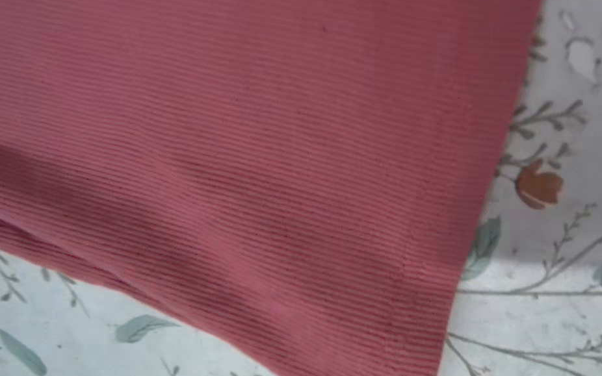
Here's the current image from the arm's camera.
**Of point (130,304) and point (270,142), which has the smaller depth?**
point (270,142)

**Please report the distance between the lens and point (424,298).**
13.0 centimeters

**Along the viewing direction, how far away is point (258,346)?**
15.7 centimeters

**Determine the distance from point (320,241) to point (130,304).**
8.8 centimeters

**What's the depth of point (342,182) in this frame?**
12.7 centimeters

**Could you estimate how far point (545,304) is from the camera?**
11.8 centimeters

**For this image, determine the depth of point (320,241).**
13.5 centimeters

